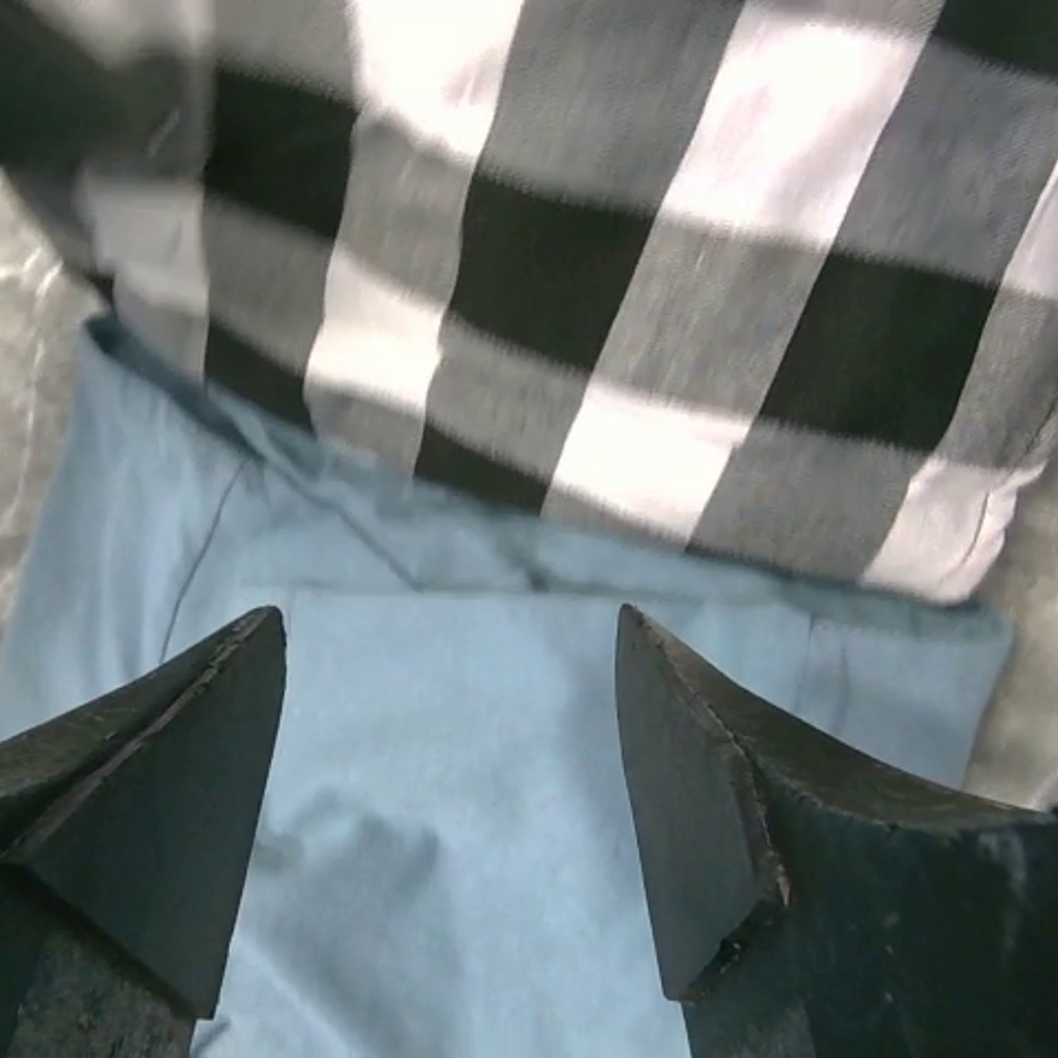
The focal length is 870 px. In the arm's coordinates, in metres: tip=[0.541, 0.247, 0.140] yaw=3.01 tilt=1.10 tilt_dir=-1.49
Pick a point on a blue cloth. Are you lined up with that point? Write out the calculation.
Blue cloth: pixel (446, 898)
Where the gripper would land if it went straight down: (616, 655)
Offset right in the picture: about -0.056 m
Offset up in the picture: about -0.073 m
Picture right, in the arm's axes = (cos(yaw), sin(yaw)) = (cos(3.01), sin(3.01)) = (-0.991, 0.131)
Picture up, in the arm's axes = (-sin(yaw), cos(yaw)) = (-0.131, -0.991)
Move = offset right * picture right + offset up * picture up = -0.056 * (-0.991, 0.131) + (-0.073) * (-0.131, -0.991) = (0.065, 0.065) m
Target = tip + move = (0.541, 0.247) + (0.065, 0.065) = (0.606, 0.312) m
Length of the move = sqrt(0.065^2 + 0.065^2) = 0.092 m
Lined up (within 0.02 m)? 0.092 >= 0.02, so no
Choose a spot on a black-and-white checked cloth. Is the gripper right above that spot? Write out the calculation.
Black-and-white checked cloth: pixel (726, 276)
Where the gripper would land if it went straight down: (616, 655)
Offset right in the picture: about 0.045 m
Offset up in the picture: about 0.081 m
Picture right, in the arm's axes = (cos(yaw), sin(yaw)) = (cos(3.01), sin(3.01)) = (-0.991, 0.131)
Picture up, in the arm's axes = (-sin(yaw), cos(yaw)) = (-0.131, -0.991)
Move = offset right * picture right + offset up * picture up = 0.045 * (-0.991, 0.131) + 0.081 * (-0.131, -0.991) = (-0.055, -0.074) m
Target = tip + move = (0.541, 0.247) + (-0.055, -0.074) = (0.486, 0.173) m
Length of the move = sqrt((-0.055)^2 + (-0.074)^2) = 0.092 m
Lined up (within 0.02 m)? 0.092 >= 0.02, so no
